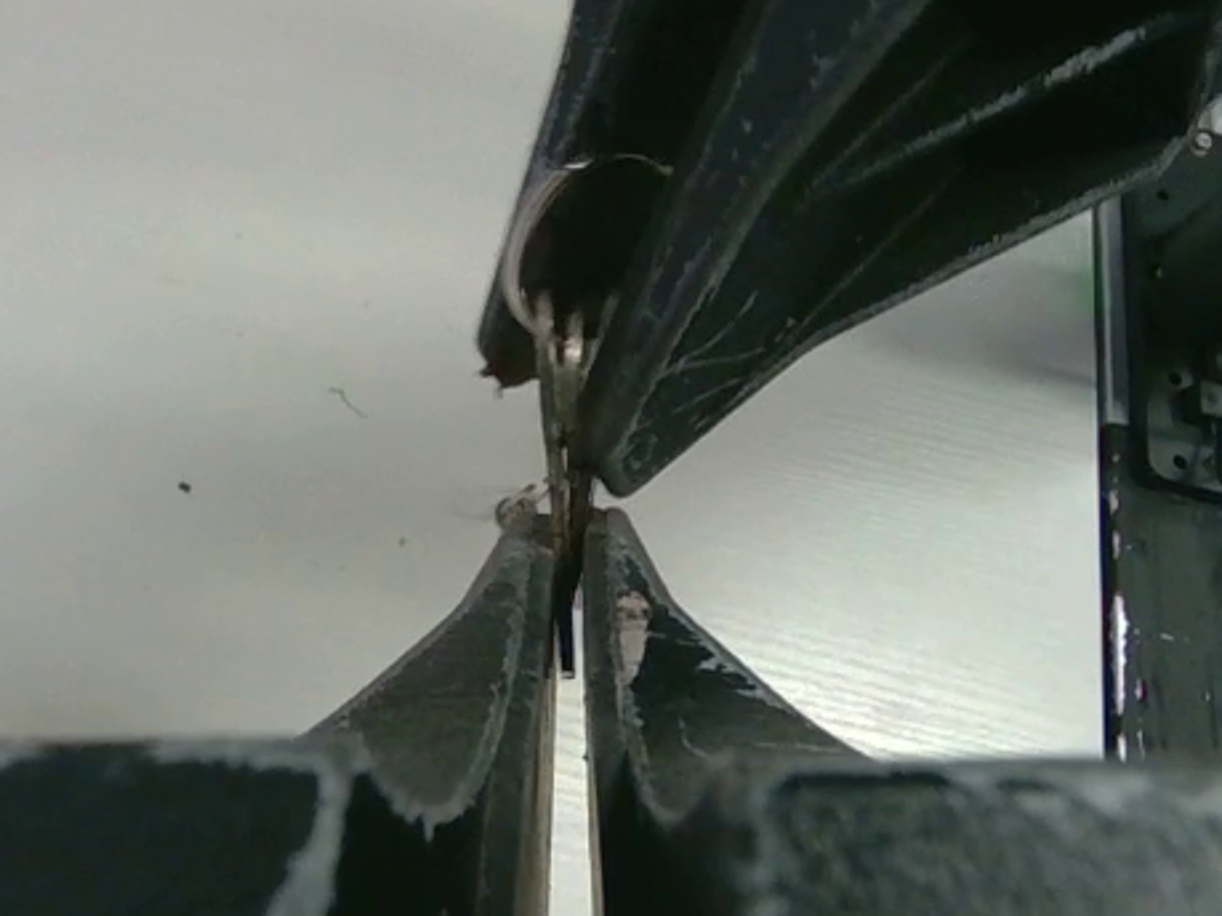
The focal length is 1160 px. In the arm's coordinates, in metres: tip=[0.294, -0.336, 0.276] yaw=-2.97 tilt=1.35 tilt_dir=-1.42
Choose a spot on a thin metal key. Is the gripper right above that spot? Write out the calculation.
Thin metal key: pixel (568, 448)
Spot straight below the gripper: (570, 528)
Offset right in the image ≈ -0.003 m
Offset up in the image ≈ 0.001 m
Image right, in the arm's axes = (cos(yaw), sin(yaw)) = (cos(-2.97), sin(-2.97)) = (-0.985, -0.171)
Image up, in the arm's axes = (-sin(yaw), cos(yaw)) = (0.171, -0.985)
Move = offset right × image right + offset up × image up = -0.003 × (-0.985, -0.171) + 0.001 × (0.171, -0.985) = (0.003, 0.000) m
New position = tip + move = (0.294, -0.336) + (0.003, 0.000) = (0.297, -0.336) m
Distance to move = √(0.003² + 0.000²) = 0.003 m
Lined up (within 0.02 m)? 0.003 < 0.02, so yes
